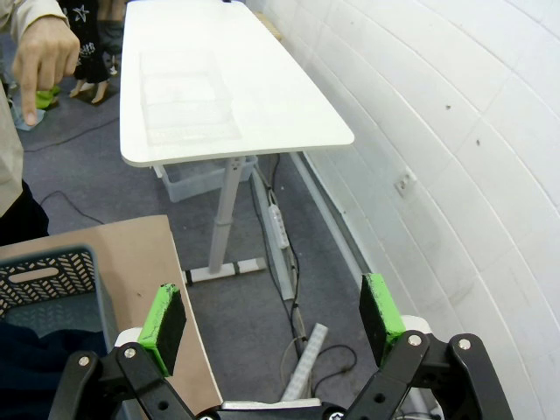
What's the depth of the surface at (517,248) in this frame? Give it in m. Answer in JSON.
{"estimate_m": 0.84}
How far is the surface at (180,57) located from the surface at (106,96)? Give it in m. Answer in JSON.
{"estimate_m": 1.59}
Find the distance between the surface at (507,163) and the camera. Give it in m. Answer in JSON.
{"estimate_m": 0.84}
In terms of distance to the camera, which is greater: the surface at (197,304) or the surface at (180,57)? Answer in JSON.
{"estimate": "surface at (197,304)"}
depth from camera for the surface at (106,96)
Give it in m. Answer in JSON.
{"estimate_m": 2.06}
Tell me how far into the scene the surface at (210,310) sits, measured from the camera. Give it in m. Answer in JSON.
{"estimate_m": 1.36}
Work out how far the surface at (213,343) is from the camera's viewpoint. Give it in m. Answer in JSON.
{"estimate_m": 1.27}
